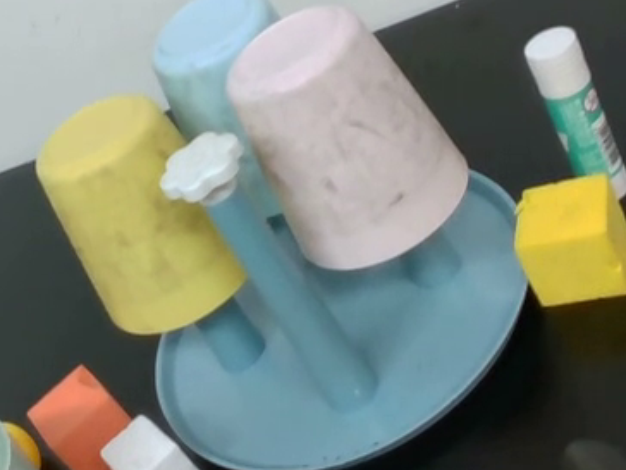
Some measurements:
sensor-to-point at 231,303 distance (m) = 0.427
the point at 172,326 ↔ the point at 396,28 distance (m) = 0.268
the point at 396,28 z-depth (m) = 0.591
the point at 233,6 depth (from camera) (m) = 0.411
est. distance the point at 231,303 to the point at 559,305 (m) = 0.128
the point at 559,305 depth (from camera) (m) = 0.404
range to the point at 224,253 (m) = 0.385
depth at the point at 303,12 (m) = 0.374
